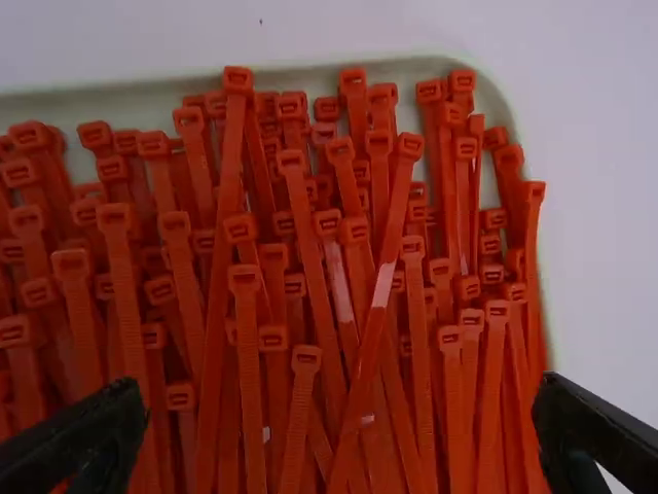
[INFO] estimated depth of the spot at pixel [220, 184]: 12.9 centimeters
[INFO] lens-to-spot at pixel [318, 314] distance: 13.1 centimeters
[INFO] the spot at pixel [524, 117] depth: 17.1 centimeters
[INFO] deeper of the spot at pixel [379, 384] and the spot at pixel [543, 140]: The spot at pixel [543, 140]
